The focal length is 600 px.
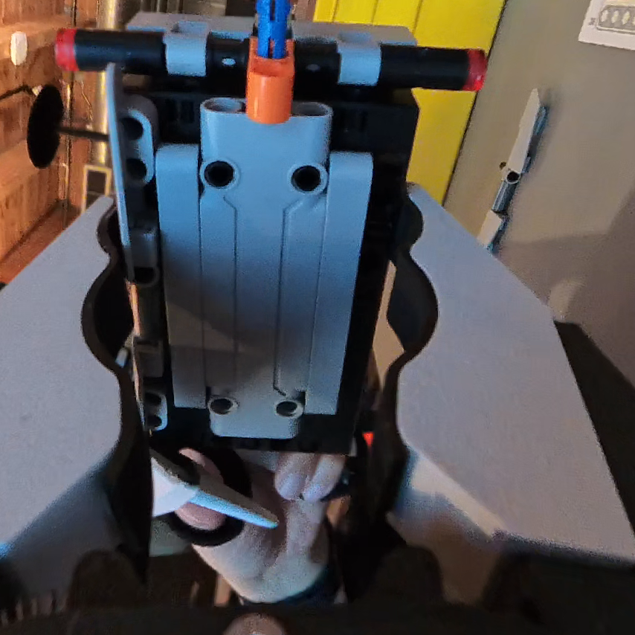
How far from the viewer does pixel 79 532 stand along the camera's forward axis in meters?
0.07

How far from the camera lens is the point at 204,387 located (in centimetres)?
14.3

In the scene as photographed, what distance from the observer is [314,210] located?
0.370 ft

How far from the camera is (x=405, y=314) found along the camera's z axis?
0.10 meters

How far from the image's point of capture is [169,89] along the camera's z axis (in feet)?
0.34

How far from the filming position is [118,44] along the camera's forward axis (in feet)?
0.32

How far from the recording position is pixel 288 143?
10.3cm

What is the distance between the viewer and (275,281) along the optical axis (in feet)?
0.40

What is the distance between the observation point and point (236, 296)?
125 millimetres
